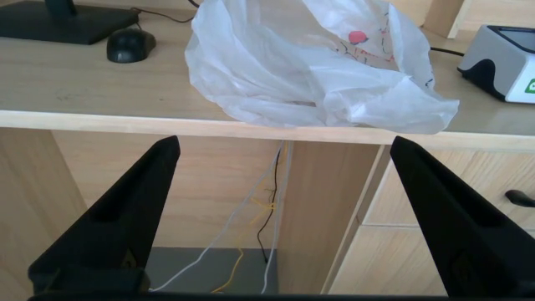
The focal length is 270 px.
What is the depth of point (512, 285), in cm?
6.2
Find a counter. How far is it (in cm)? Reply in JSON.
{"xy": [84, 99], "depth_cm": 27.8}
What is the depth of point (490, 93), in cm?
35.9
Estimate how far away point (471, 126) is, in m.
0.285
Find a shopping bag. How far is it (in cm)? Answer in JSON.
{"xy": [292, 58], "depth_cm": 19.0}
